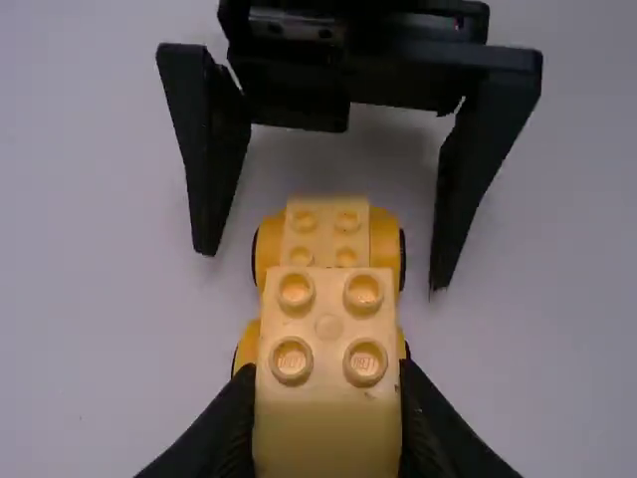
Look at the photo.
deeper of the spot at pixel (356, 384) and the spot at pixel (579, 430) ... the spot at pixel (579, 430)
the yellow brick at pixel (326, 334) z distance from camera ... 8.7 cm
the spot at pixel (599, 285) z-depth ... 16.8 cm
estimated depth of the spot at pixel (90, 412) ... 15.0 cm
camera depth of the spot at pixel (346, 450) ... 8.1 cm
measured depth of the spot at pixel (505, 199) ... 19.5 cm
